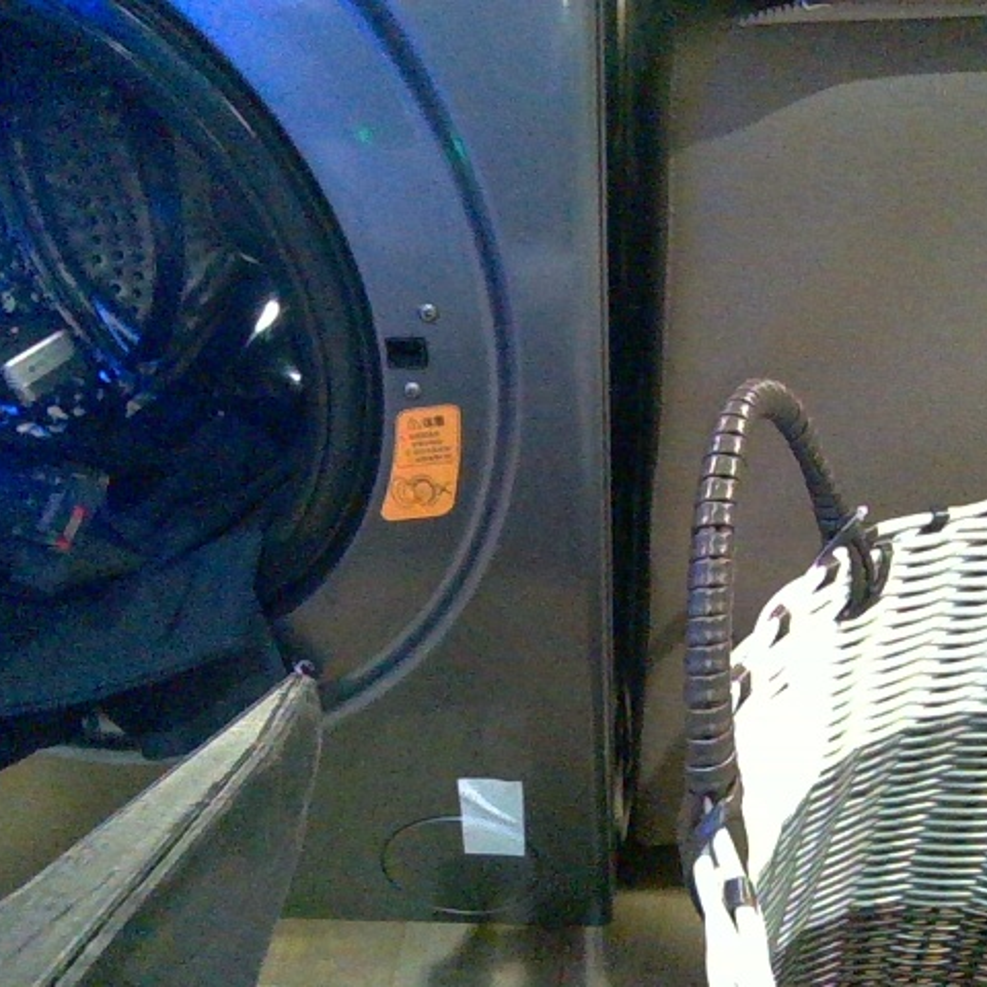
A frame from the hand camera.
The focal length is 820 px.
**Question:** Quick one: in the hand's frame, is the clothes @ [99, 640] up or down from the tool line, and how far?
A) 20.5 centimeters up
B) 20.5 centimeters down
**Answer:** B

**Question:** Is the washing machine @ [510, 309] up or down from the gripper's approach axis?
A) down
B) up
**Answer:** A

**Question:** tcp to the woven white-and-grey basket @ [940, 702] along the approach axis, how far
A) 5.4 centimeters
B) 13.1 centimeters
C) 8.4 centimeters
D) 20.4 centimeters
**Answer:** D

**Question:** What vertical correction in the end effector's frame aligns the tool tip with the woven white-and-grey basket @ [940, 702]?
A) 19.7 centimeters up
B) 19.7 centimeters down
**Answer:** B

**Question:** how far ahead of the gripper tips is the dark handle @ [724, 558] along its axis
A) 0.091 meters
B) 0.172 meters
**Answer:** A

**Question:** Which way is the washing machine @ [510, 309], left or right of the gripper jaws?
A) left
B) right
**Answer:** A

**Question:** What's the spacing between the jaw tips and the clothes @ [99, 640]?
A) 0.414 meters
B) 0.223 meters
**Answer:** A

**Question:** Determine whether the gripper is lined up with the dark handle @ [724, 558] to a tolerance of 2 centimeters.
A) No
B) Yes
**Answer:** A

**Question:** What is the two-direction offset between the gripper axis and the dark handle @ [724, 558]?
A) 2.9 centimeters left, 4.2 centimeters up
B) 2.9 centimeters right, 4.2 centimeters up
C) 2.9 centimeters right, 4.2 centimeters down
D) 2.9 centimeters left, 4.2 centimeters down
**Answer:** C

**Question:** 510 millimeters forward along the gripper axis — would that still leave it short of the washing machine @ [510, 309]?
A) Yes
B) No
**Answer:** B

